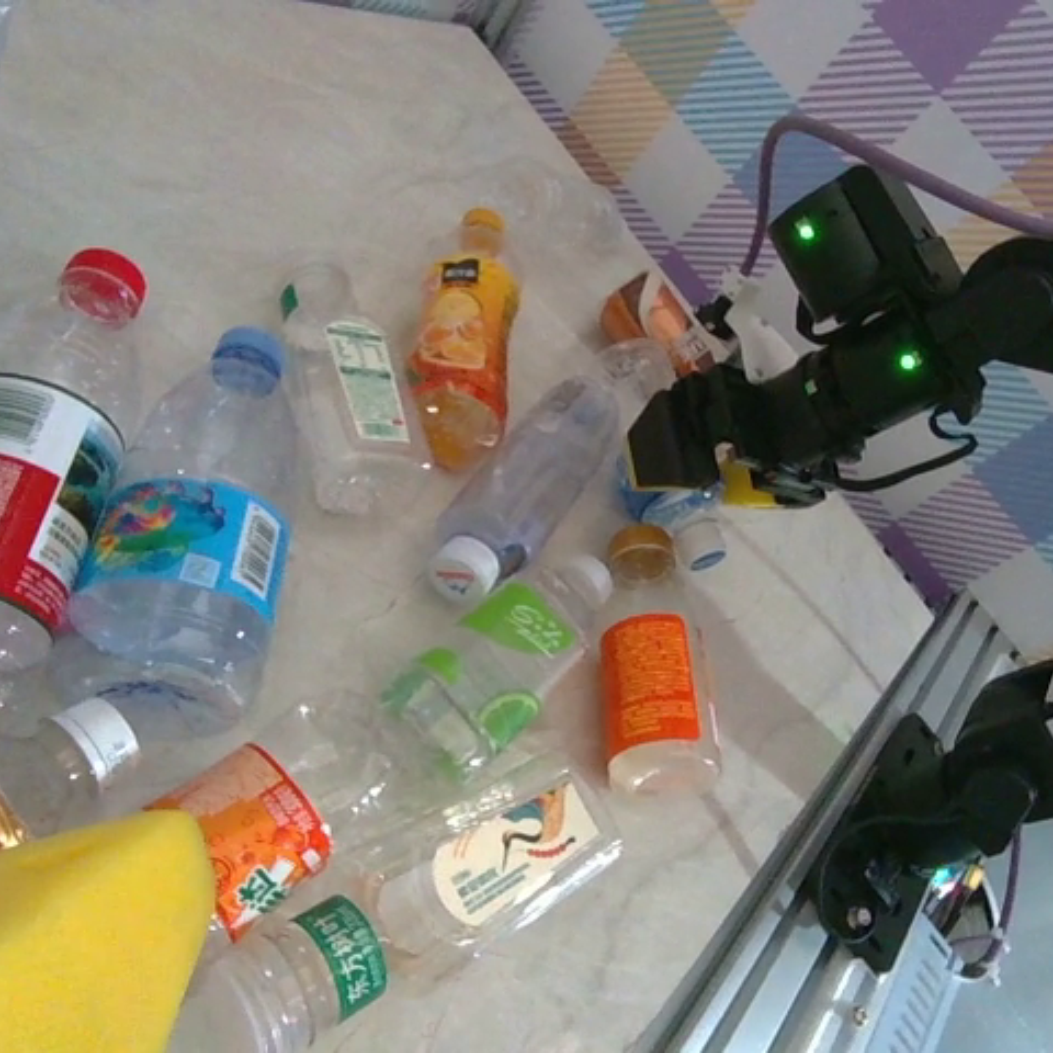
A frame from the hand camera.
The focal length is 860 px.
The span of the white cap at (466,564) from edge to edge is 3 centimeters.
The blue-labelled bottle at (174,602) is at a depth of 31 centimeters.
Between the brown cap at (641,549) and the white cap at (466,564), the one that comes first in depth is the white cap.
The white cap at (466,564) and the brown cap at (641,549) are 12 centimeters apart.
